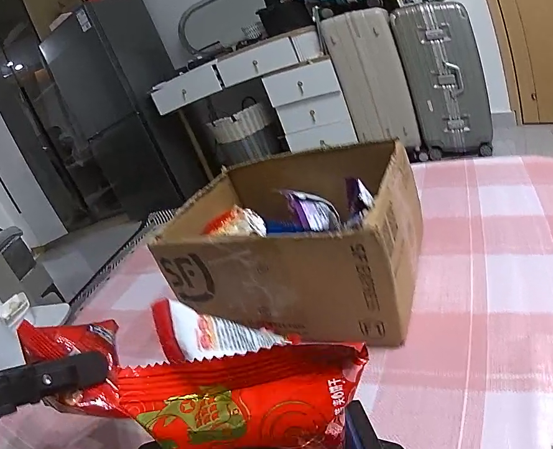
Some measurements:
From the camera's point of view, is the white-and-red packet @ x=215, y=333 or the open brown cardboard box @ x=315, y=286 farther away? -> The open brown cardboard box.
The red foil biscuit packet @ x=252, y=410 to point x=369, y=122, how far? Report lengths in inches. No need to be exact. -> They're about 84 inches apart.
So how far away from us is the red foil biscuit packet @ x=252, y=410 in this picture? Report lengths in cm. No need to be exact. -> 9 centimeters from the camera.
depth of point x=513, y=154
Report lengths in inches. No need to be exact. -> The camera is 70 inches from point x=513, y=154.
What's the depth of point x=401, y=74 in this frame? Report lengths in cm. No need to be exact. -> 185 centimeters or so.
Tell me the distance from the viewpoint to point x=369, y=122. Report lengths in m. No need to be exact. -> Looks like 2.06 meters.
